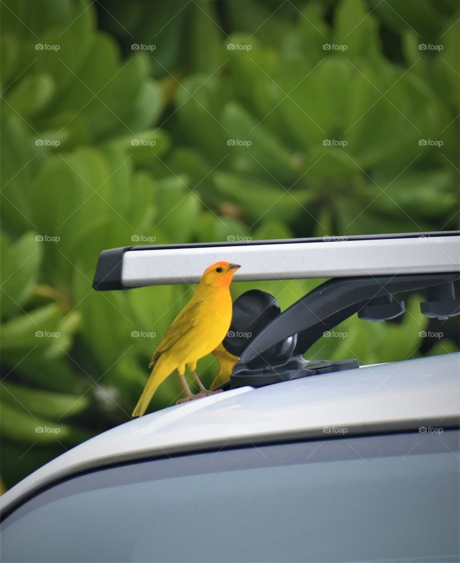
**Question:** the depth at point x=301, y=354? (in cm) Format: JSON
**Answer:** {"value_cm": 61.9}

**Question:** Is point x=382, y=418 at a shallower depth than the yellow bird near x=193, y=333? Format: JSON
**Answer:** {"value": true}

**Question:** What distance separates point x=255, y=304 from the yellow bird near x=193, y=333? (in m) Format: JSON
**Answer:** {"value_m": 0.052}

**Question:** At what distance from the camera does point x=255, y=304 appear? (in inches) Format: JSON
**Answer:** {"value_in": 24.9}

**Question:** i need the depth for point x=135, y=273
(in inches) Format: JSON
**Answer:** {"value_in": 23.3}

